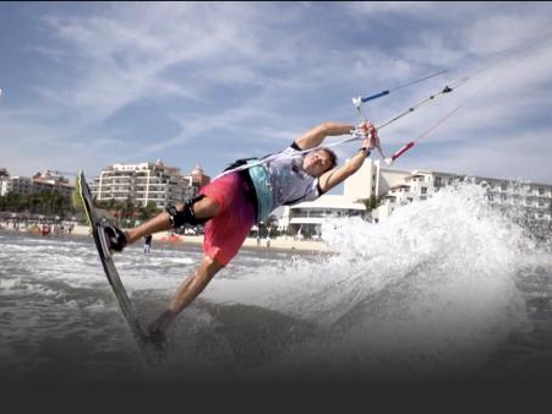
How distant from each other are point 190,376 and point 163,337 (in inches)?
42.4

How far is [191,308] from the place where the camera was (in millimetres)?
6531

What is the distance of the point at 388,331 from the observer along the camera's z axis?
5459mm

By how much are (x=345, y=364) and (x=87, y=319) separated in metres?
3.14

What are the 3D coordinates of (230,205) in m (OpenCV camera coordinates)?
(-0.50, -0.02, 5.28)

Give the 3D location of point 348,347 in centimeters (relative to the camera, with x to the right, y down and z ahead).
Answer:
(70, 136, 477)

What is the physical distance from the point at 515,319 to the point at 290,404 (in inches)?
195

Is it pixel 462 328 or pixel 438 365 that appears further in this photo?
pixel 462 328

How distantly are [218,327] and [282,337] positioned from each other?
2.62ft

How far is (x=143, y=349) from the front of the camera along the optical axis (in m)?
4.35

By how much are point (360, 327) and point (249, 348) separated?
4.74 ft

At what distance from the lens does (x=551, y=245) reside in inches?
614

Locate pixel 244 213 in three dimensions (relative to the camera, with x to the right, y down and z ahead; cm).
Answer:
(-36, 8, 545)

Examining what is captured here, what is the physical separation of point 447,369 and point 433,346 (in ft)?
2.26

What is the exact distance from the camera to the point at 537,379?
170 inches

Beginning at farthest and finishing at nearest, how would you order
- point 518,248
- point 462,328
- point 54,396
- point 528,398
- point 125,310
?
point 518,248
point 462,328
point 125,310
point 528,398
point 54,396

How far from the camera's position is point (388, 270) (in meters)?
7.77

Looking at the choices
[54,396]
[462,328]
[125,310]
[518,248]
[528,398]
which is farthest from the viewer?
[518,248]

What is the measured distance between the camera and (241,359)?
4.30m

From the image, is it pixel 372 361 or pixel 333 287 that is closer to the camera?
pixel 372 361

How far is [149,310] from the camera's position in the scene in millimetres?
6344

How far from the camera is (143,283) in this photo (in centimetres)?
887
